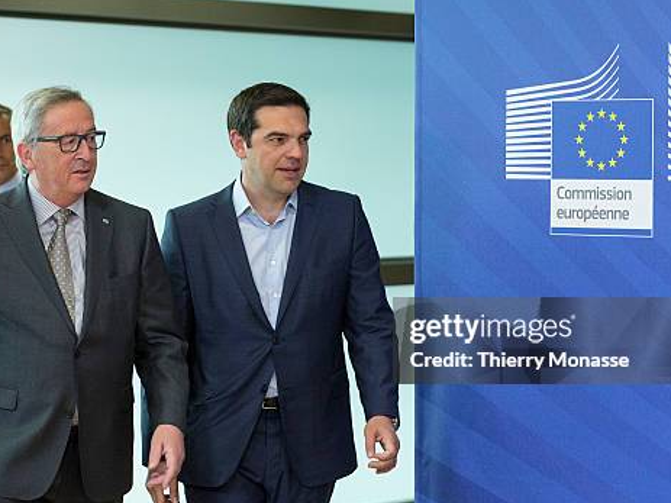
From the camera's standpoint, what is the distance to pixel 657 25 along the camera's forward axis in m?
4.02

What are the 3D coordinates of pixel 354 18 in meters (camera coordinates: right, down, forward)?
(0.09, -1.16, 7.68)

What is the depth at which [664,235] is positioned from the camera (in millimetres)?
4029

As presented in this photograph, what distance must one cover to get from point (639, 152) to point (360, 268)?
36.3 inches

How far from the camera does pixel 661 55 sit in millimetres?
4014

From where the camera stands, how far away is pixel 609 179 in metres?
4.05

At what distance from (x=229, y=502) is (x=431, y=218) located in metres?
1.00

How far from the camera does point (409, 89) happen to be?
791 cm

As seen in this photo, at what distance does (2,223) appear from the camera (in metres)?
4.19

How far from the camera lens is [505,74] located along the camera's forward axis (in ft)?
13.8

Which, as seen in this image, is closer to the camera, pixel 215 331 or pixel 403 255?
pixel 215 331

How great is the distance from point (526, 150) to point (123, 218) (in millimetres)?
1149

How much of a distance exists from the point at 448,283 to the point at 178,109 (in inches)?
123

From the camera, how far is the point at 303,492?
174 inches

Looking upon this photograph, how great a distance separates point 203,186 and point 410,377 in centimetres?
296

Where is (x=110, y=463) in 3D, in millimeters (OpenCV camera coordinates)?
(-624, 588, 4260)

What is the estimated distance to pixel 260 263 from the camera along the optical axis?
4482 mm

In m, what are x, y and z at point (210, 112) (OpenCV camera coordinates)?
(-0.59, -0.65, 7.22)

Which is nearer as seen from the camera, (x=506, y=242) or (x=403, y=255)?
(x=506, y=242)

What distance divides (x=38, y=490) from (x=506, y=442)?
1280mm
